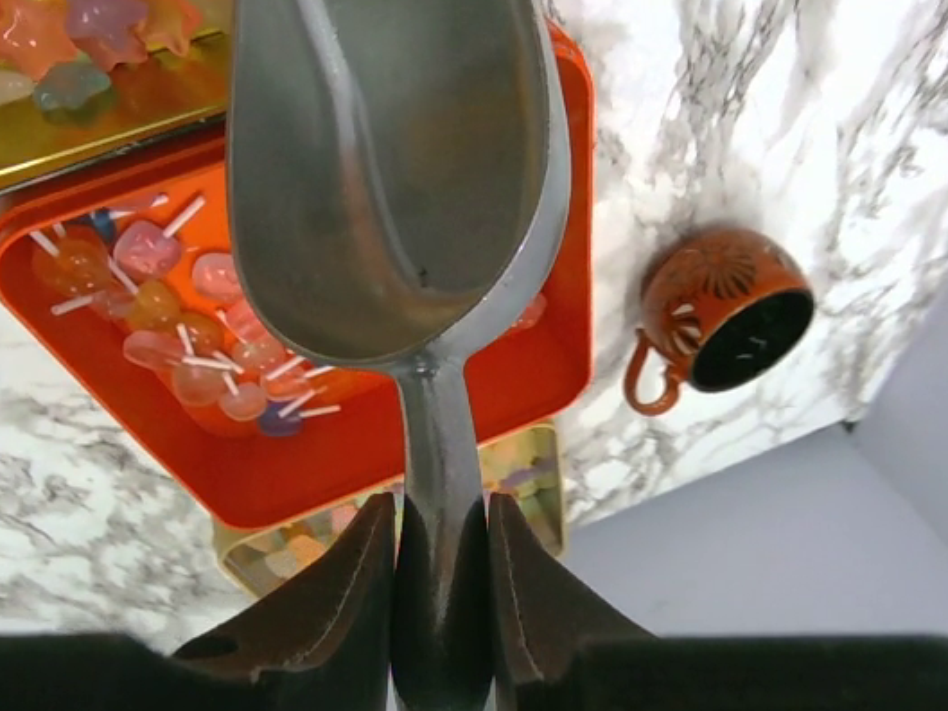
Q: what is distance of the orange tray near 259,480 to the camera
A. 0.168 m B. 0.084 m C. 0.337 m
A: C
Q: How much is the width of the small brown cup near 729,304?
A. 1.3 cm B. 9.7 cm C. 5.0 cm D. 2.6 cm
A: B
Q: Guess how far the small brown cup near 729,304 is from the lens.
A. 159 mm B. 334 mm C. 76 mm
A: B
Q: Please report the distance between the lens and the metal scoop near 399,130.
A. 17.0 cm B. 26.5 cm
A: A
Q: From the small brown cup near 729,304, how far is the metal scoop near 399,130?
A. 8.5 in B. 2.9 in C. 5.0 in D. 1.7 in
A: A
